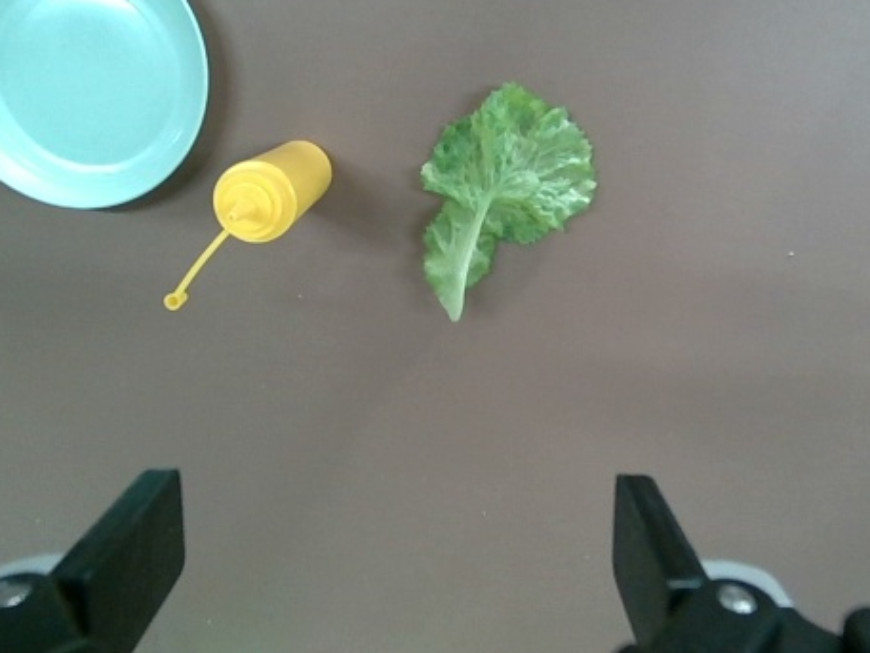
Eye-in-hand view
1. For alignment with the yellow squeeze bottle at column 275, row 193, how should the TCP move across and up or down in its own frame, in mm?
It's 87 mm left and 48 mm up.
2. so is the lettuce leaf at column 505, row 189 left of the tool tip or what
No.
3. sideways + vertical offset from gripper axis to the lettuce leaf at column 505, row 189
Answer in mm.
Shift 52 mm right and 41 mm up.
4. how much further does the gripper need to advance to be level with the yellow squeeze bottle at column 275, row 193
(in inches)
It's 10.1 in.
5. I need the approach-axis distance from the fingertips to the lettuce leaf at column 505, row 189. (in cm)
About 37.8 cm.
